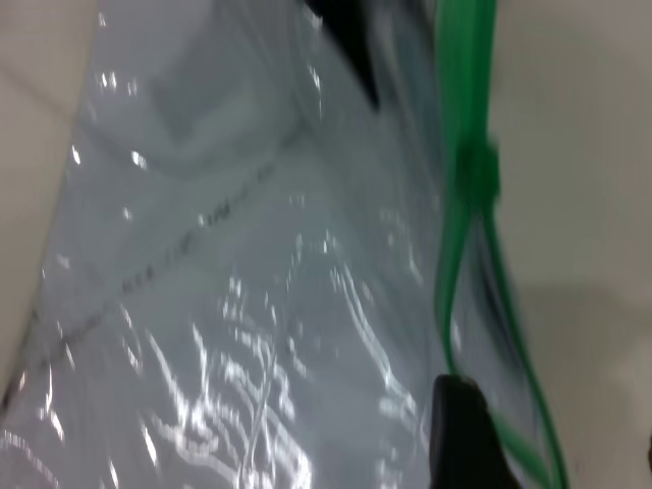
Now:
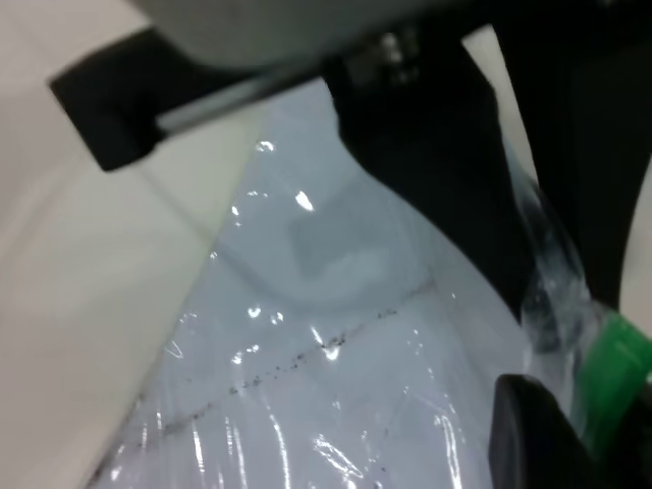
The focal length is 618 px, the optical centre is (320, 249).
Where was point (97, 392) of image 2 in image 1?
out of view
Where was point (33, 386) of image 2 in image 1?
out of view
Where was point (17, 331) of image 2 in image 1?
out of view
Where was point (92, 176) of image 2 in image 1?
out of view
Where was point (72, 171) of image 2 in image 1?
out of view
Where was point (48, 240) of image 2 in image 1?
out of view
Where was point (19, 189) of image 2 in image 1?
out of view
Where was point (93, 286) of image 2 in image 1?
out of view
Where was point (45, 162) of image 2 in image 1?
out of view
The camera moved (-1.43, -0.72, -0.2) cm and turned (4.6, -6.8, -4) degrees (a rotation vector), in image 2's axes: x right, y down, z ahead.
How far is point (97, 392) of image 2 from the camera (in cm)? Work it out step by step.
Match in image 1: out of view, so can't triangulate
Depth by eye ≈ 28.7 cm
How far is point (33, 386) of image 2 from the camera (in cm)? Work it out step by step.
Match in image 1: out of view, so can't triangulate
Depth by eye ≈ 29.5 cm
